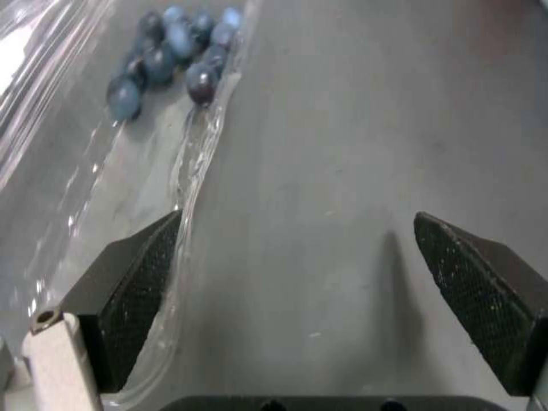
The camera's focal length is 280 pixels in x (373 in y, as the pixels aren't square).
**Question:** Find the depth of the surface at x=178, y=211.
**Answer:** 11.7 cm

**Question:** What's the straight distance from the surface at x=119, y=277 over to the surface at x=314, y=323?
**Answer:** 7.9 cm

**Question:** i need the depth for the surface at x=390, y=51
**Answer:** 19.4 cm

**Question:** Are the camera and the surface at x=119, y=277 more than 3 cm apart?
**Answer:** yes

